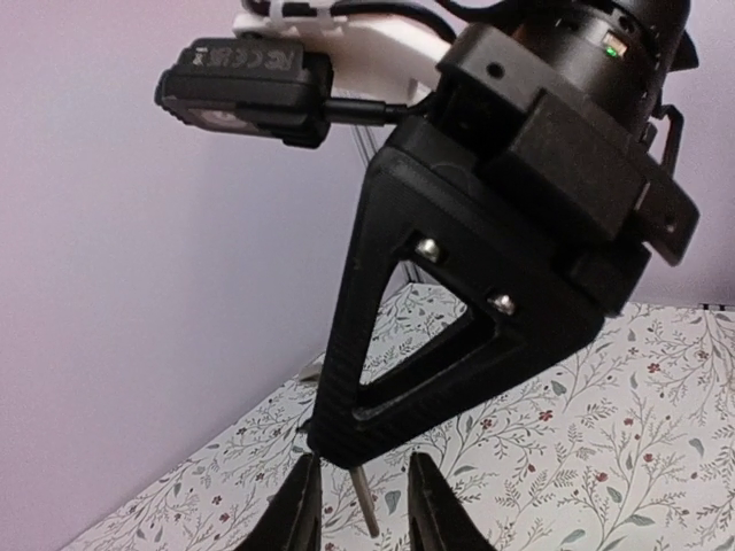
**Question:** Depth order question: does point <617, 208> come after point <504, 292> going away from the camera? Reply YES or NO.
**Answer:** NO.

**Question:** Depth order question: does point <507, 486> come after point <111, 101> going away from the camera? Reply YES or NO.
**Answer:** NO.

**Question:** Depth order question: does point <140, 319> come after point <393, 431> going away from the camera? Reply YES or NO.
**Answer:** YES.

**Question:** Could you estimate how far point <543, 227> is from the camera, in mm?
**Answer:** 76 millimetres.

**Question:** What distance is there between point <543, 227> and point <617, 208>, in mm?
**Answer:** 18 millimetres.

